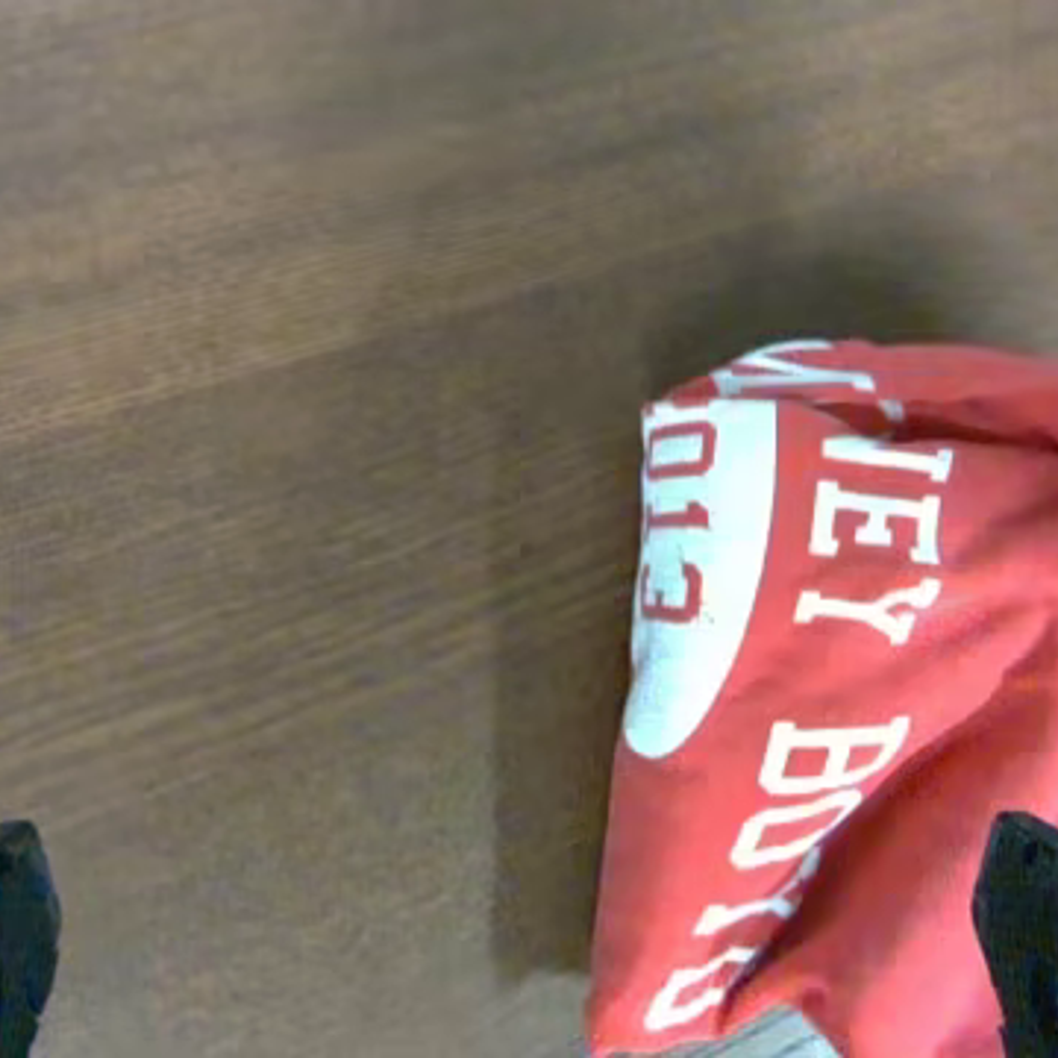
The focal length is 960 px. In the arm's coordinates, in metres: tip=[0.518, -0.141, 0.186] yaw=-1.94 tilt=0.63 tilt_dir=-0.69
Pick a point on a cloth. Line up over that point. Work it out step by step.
Cloth: at (936, 656)
Spot straight below the gripper: (374, 732)
Gap right in the image ≈ 0.150 m
Gap up in the image ≈ 0.023 m
Image right, in the arm's axes = (cos(yaw), sin(yaw)) = (cos(-1.94), sin(-1.94)) = (-0.361, -0.933)
Image up, in the arm's axes = (-sin(yaw), cos(yaw)) = (0.933, -0.361)
Move = gap right · image right + gap up · image up = 0.150 · (-0.361, -0.933) + 0.023 · (0.933, -0.361) = (-0.033, -0.148) m
New position = tip + move = (0.518, -0.141) + (-0.033, -0.148) = (0.485, -0.289) m
Length of the move = √((-0.033)² + (-0.148)²) = 0.152 m
Lined up already (within 0.02 m)? 0.152 ≥ 0.02, so no
